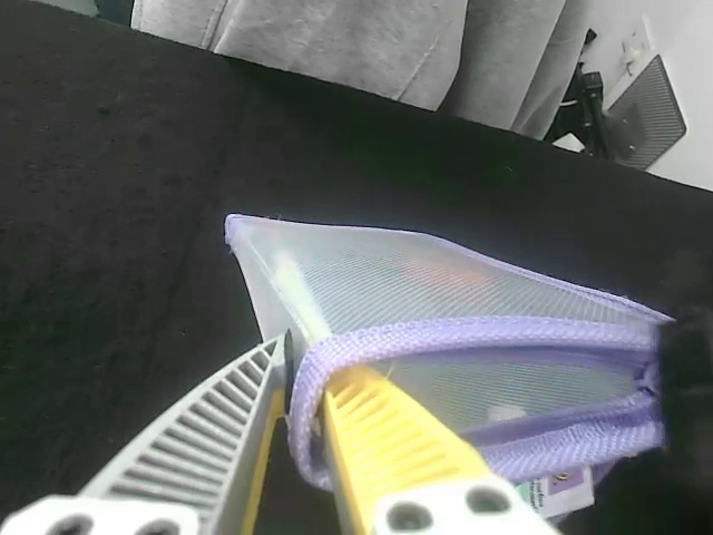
Query: How far is the black table at pixel (110, 223) from where the picture was taken, in inches? Roughly is fine.
Result: 12 in
Query: What distance is there between the black table at pixel (110, 223) and the surface at (584, 94), in inches? Roughly is fine.
Result: 62 in
Query: Between the surface at (279, 461) and the surface at (562, 278), which is further from where the shot was taken?
Result: the surface at (562, 278)
